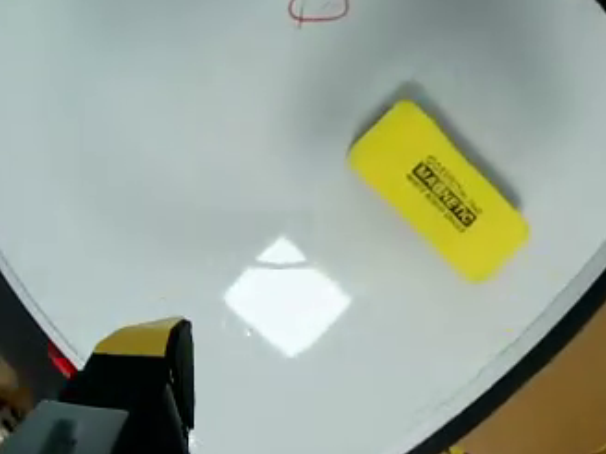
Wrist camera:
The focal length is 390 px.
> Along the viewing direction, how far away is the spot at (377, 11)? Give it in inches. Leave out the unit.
8
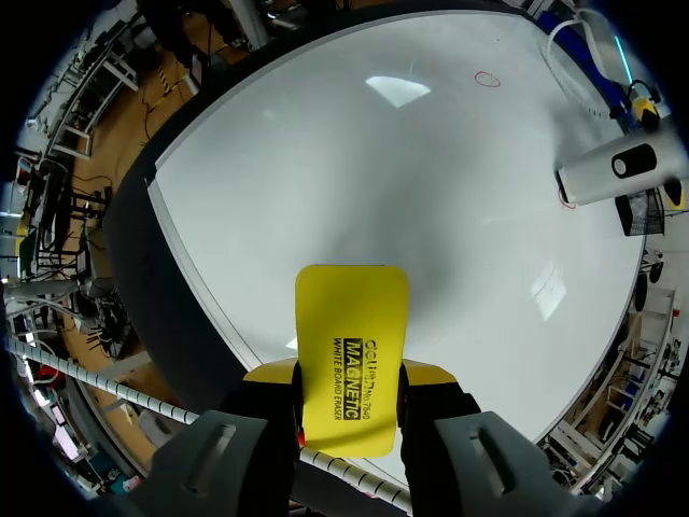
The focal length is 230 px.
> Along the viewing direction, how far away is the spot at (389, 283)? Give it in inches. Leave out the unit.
4
